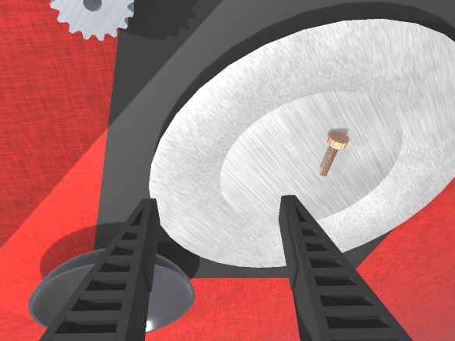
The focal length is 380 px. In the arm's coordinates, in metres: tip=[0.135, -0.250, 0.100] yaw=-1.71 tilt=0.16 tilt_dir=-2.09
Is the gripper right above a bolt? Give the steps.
Bolt: at (335, 144)
Going straight down, the gripper lands at: (184, 45)
Gap right in the picture ≈ 0.100 m
Gap up in the picture ≈ -0.079 m
Picture right, in the arm's axes = (cos(yaw), sin(yaw)) = (cos(-1.71), sin(-1.71)) = (-0.139, -0.990)
Picture up, in the arm's axes = (-sin(yaw), cos(yaw)) = (0.990, -0.139)
Move = gap right × picture right + gap up × picture up = 0.100 × (-0.139, -0.990) + (-0.079) × (0.990, -0.139) = (-0.092, -0.088) m
Goal = tip + move = (0.135, -0.250) + (-0.092, -0.088) = (0.043, -0.338) m
Length of the move = √((-0.092)² + (-0.088)²) = 0.127 m
Lined up (within 0.02 m)? 0.127 ≥ 0.02, so no
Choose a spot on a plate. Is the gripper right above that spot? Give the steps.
Plate: at (287, 131)
Going straight down, the gripper lands at: (184, 45)
Gap right in the picture ≈ 0.068 m
Gap up in the picture ≈ -0.072 m
Picture right, in the arm's axes = (cos(yaw), sin(yaw)) = (cos(-1.71), sin(-1.71)) = (-0.139, -0.990)
Picture up, in the arm's axes = (-sin(yaw), cos(yaw)) = (0.990, -0.139)
Move = gap right × picture right + gap up × picture up = 0.068 × (-0.139, -0.990) + (-0.072) × (0.990, -0.139) = (-0.081, -0.057) m
Goal = tip + move = (0.135, -0.250) + (-0.081, -0.057) = (0.054, -0.307) m
Length of the move = √((-0.081)² + (-0.057)²) = 0.099 m
Lined up (within 0.02 m)? 0.099 ≥ 0.02, so no
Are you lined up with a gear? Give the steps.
Gear: at (90, 5)
Going straight down, the gripper lands at: (184, 45)
Gap right in the picture ≈ -0.044 m
Gap up in the picture ≈ 0.032 m
Picture right, in the arm's axes = (cos(yaw), sin(yaw)) = (cos(-1.71), sin(-1.71)) = (-0.139, -0.990)
Picture up, in the arm's axes = (-sin(yaw), cos(yaw)) = (0.990, -0.139)
Move = gap right × picture right + gap up × picture up = -0.044 × (-0.139, -0.990) + 0.032 × (0.990, -0.139) = (0.038, 0.039) m
Goal = tip + move = (0.135, -0.250) + (0.038, 0.039) = (0.173, -0.211) m
Length of the move = √(0.038² + 0.039²) = 0.054 m
Lined up (within 0.02 m)? 0.054 ≥ 0.02, so no
